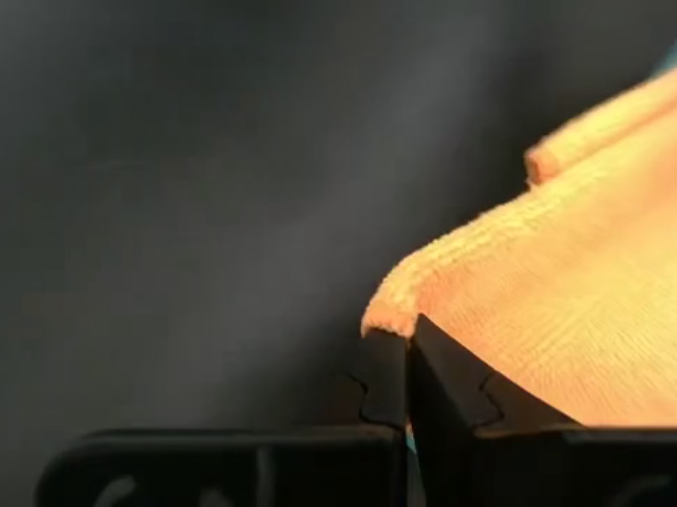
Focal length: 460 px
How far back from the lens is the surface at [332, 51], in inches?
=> About 8.7 in.
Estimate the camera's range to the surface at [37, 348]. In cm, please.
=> I'd estimate 19.6 cm.
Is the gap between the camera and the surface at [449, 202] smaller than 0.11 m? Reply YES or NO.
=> NO
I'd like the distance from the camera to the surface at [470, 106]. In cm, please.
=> It's about 21.8 cm away.
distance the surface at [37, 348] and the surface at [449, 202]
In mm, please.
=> Best guess: 189 mm.
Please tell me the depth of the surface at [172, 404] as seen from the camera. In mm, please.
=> About 192 mm.
